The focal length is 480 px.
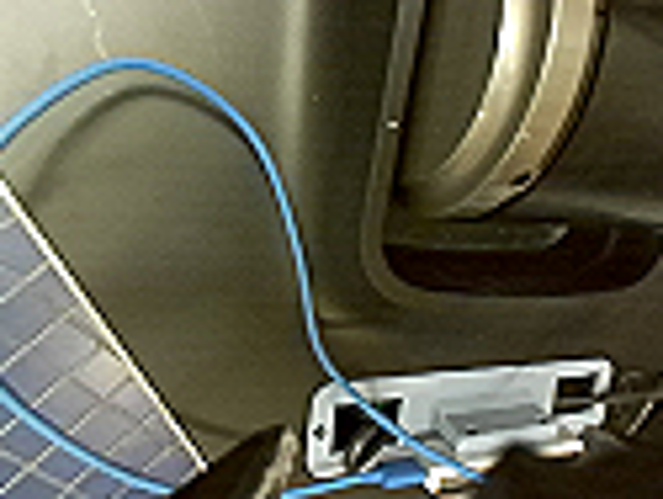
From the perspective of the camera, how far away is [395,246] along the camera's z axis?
0.898 ft

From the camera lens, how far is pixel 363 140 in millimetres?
198

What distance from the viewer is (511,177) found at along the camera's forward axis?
165mm

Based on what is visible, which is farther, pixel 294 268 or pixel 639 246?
pixel 639 246

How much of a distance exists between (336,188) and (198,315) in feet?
0.269

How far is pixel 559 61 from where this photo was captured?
5.61 inches

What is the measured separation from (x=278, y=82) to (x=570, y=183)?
125 millimetres

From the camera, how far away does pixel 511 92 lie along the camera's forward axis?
150 mm

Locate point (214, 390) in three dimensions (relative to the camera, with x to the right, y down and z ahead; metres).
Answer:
(-0.053, 0.065, 0.220)

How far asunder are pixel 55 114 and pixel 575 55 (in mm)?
179

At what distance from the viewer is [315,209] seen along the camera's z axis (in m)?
0.215

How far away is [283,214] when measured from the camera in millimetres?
212

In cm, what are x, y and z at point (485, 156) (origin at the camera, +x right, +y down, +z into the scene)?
(5.3, -3.2, 16.1)

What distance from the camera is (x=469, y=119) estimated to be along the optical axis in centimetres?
16.2

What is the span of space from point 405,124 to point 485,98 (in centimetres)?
4.7

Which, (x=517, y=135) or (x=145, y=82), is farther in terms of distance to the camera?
(x=145, y=82)

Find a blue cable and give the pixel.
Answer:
[114,66]

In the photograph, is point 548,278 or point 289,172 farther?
point 548,278
